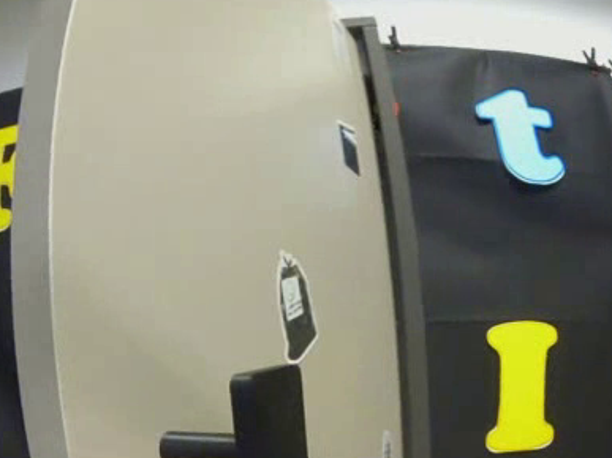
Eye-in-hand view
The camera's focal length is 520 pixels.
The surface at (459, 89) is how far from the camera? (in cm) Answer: 102.1 cm
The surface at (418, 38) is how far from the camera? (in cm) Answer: 110.0 cm
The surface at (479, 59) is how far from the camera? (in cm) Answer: 105.1 cm
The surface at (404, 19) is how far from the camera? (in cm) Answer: 112.4 cm
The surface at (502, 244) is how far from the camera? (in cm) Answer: 91.6 cm
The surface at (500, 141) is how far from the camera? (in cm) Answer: 97.2 cm
